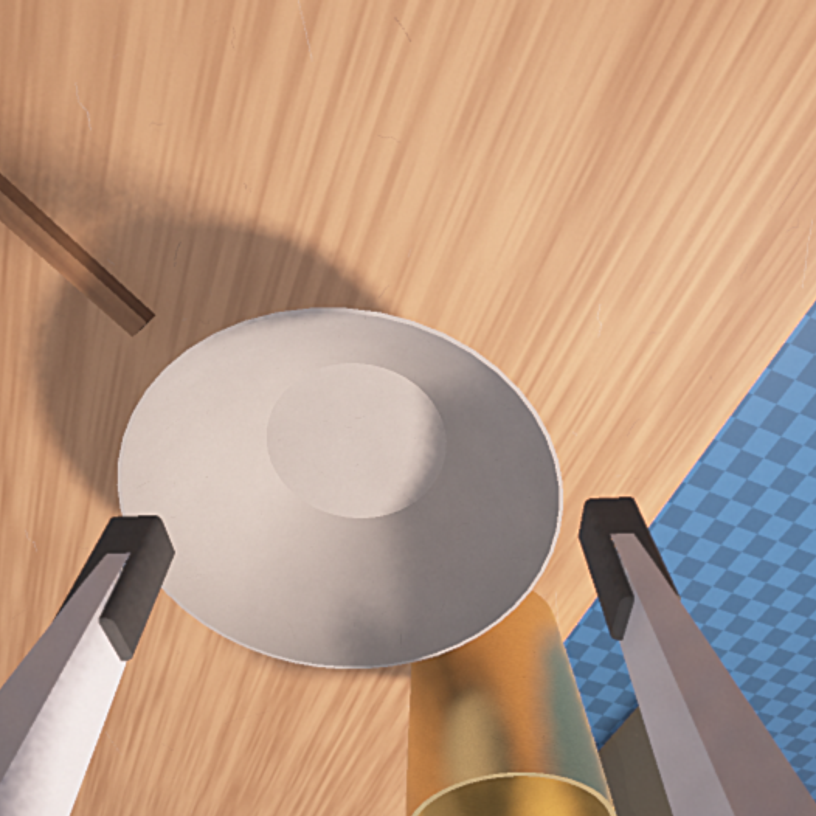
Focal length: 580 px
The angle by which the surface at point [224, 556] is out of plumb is 36 deg.
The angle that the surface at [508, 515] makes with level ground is 54 deg.
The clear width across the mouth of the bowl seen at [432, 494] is 0.163m.
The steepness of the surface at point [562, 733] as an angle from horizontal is 89 deg.
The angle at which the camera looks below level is 63 deg.
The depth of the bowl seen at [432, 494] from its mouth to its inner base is 0.055m.
